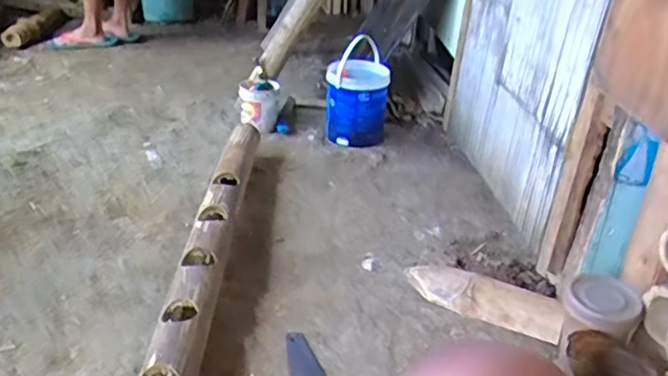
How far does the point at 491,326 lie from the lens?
1.093m

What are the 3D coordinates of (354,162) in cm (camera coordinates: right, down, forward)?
(5.4, -6.8, 171.0)

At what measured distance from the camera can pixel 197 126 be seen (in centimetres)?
193.0

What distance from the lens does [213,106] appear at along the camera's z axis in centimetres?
205.4

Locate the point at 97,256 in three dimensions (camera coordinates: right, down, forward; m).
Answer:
(-0.463, 0.135, 1.249)

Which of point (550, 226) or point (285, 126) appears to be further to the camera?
point (285, 126)

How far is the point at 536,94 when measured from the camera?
4.293ft

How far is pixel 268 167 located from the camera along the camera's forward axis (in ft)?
5.343

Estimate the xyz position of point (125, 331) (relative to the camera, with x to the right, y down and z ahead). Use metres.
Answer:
(-0.337, 0.232, 1.027)

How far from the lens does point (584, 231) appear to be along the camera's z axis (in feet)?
3.642

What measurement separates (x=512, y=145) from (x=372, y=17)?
1095mm

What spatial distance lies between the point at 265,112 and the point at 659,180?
1117 mm

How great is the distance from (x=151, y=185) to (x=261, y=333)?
24.94 inches

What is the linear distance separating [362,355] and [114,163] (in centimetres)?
92.7

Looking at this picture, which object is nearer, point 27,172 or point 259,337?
point 259,337

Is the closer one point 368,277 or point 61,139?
point 368,277

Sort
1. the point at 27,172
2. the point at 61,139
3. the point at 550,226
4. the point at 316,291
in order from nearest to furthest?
the point at 316,291 < the point at 550,226 < the point at 27,172 < the point at 61,139

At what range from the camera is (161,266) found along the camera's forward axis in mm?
1221

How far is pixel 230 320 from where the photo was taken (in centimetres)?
104.8

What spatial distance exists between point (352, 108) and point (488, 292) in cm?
76.0

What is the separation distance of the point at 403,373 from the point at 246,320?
10.80 inches

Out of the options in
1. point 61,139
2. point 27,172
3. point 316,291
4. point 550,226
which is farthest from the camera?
point 61,139

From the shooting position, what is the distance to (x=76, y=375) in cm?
94.8
